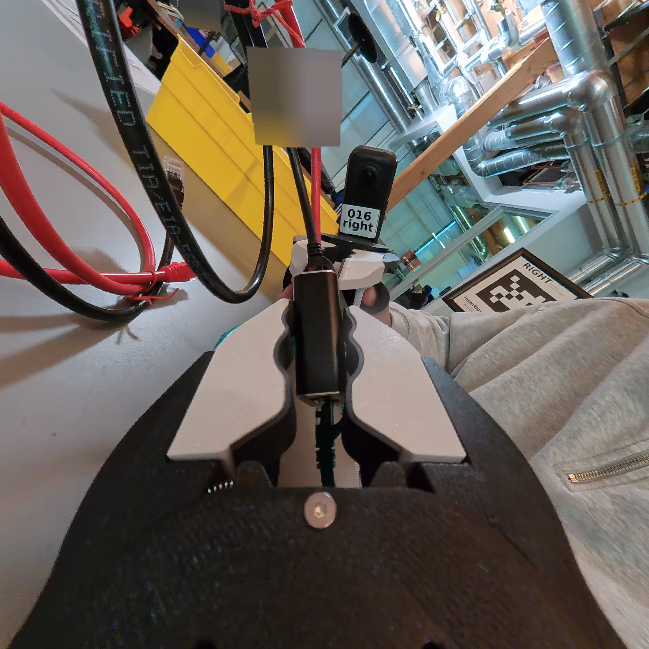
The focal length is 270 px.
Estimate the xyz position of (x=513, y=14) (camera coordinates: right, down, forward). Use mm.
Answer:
(1424, -2332, 2047)

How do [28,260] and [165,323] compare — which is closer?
[28,260]

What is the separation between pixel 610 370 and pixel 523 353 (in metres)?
0.083

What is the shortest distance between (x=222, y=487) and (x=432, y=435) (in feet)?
0.169

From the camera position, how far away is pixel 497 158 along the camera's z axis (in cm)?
333.8

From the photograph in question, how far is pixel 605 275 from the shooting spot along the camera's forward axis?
2.476 m

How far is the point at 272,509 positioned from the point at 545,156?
391.5 cm

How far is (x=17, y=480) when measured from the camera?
8.4 cm

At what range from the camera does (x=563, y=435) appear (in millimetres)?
264

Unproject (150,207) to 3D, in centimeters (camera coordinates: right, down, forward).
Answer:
(-15.2, -10.3, 23.8)

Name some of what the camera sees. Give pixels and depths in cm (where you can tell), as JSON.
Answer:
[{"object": "small black switch box", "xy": [317, 347], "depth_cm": 11.7}, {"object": "yellow bin", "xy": [210, 116], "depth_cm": 34.0}, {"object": "green cord", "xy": [326, 442]}, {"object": "black cord", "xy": [303, 196]}]

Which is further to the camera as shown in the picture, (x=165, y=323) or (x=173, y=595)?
(x=165, y=323)

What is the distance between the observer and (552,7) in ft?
5.904

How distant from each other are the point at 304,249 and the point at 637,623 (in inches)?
12.26

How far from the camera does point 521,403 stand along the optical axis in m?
0.311

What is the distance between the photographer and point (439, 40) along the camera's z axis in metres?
3.620

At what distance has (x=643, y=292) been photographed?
2307 millimetres

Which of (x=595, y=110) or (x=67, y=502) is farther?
(x=595, y=110)
